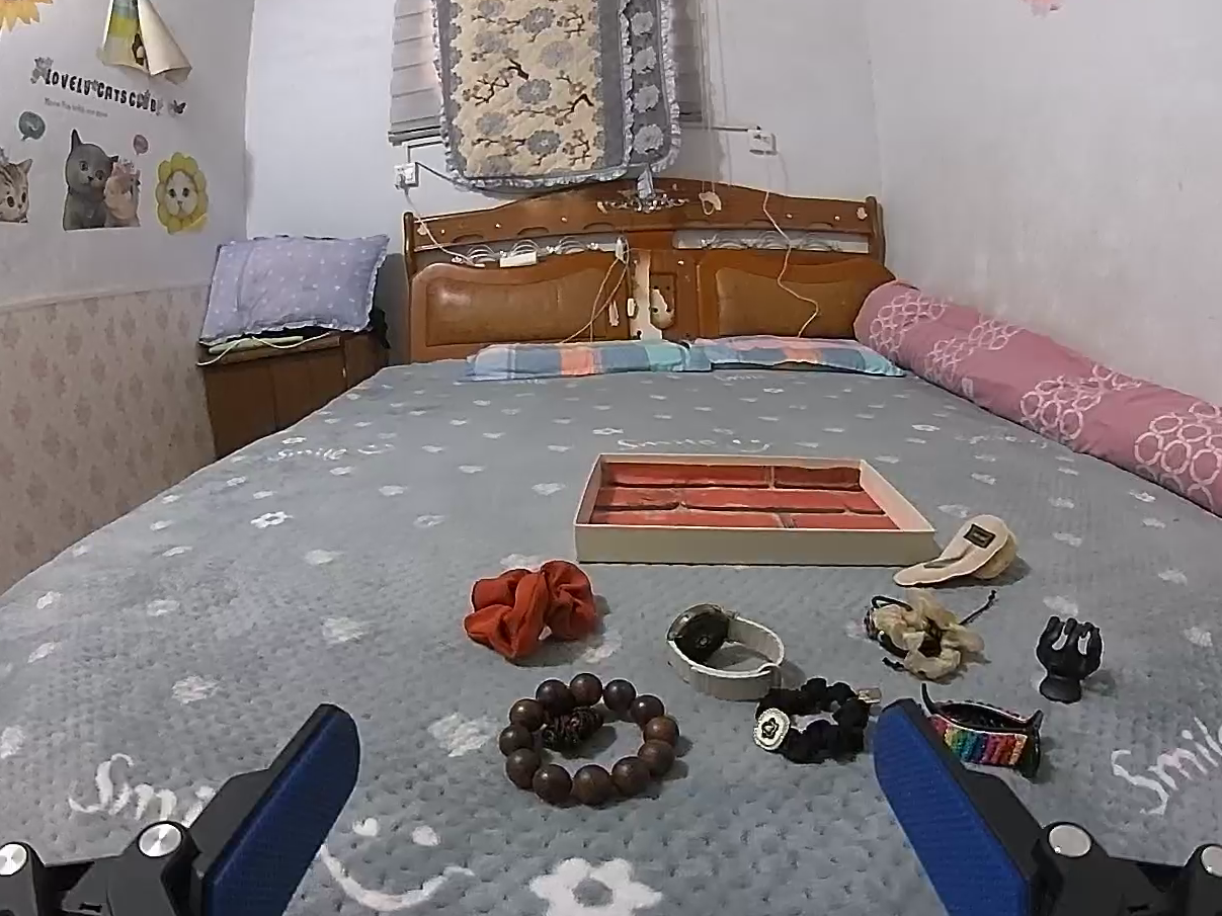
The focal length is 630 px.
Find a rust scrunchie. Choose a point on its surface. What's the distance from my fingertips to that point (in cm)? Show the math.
Where the fingertips would meet: at (611, 697), depth: about 13.1 cm
Rust scrunchie: at (527, 606), depth: about 40.1 cm
Ahead = object depth - fingertip depth = 40.1 - 13.1 = 27.0 cm
Right of the fingertips: about -5.4 cm
Down from the fingertips: about 1.2 cm
Total distance = sqrt(ahead^2 + right^2 + down^2) = sqrt(27.0^2 + (-5.4)^2 + 1.2^2) = 27.6 cm
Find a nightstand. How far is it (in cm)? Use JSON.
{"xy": [279, 387], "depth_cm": 184.9}
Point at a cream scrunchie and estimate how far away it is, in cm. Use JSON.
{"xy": [927, 637], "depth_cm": 39.0}
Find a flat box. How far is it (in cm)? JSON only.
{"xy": [750, 549], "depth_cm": 53.0}
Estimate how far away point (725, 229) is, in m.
2.06
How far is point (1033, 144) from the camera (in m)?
1.08
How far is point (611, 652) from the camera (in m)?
0.42
